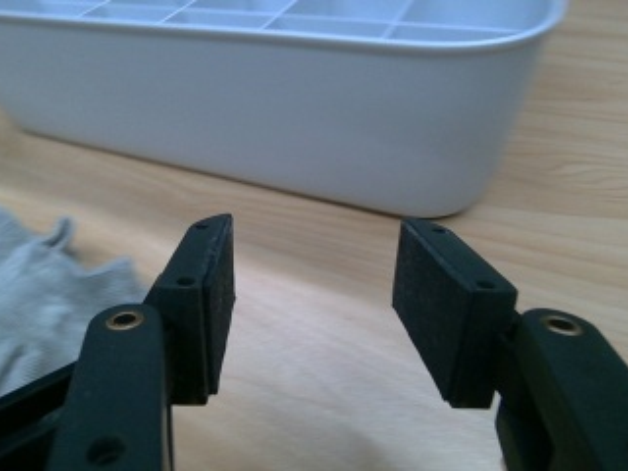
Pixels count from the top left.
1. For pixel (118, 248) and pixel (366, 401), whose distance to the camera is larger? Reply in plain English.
pixel (118, 248)
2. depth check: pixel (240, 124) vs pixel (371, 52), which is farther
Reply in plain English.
Pixel (240, 124) is more distant.
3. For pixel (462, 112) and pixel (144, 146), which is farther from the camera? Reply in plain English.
My answer is pixel (144, 146).
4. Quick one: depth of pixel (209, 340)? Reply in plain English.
Somewhere near 7.4 centimeters.
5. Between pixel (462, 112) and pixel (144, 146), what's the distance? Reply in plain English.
I get 15.6 centimeters.
